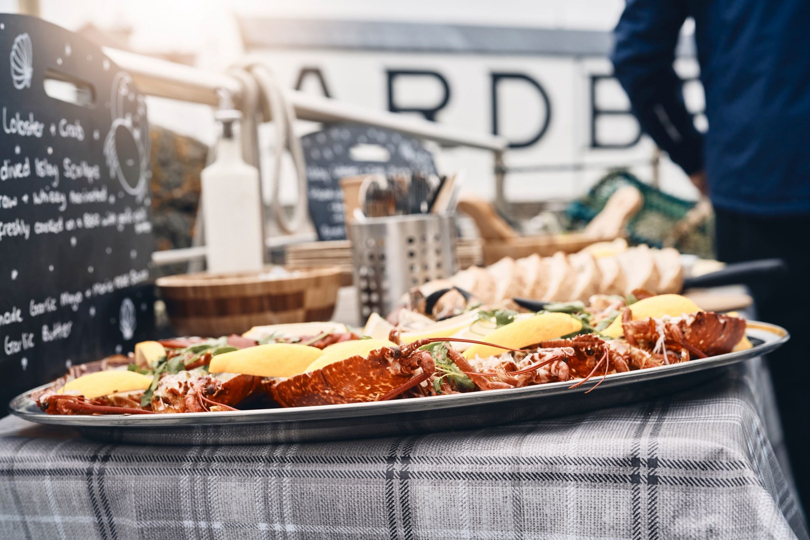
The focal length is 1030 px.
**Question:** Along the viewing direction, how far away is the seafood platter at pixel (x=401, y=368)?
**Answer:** Around 76.8 cm

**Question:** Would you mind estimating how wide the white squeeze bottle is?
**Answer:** Around 7.7 cm

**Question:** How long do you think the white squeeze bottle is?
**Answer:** Around 22.0 cm

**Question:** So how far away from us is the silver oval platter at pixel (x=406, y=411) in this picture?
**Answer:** Around 77.1 cm

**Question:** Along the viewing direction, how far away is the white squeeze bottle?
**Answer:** Around 140.2 cm

